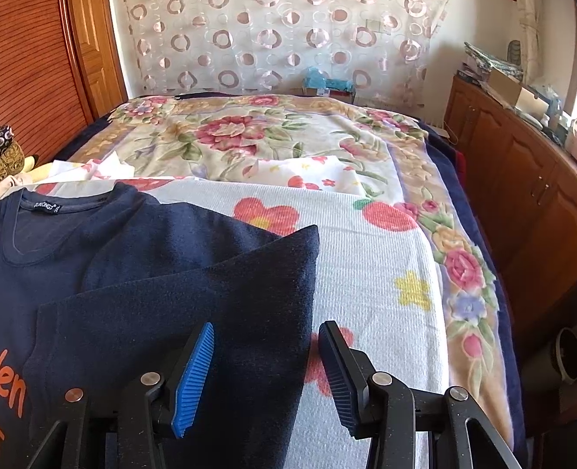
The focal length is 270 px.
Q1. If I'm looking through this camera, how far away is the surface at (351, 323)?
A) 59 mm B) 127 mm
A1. B

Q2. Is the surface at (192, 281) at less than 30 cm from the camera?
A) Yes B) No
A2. A

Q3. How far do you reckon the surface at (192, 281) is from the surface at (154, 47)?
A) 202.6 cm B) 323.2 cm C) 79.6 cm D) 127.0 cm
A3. A

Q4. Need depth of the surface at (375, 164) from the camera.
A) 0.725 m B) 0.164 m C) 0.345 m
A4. A

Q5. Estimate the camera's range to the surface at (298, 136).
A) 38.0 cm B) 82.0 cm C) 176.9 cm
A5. B

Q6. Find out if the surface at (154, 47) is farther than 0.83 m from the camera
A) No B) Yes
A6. B

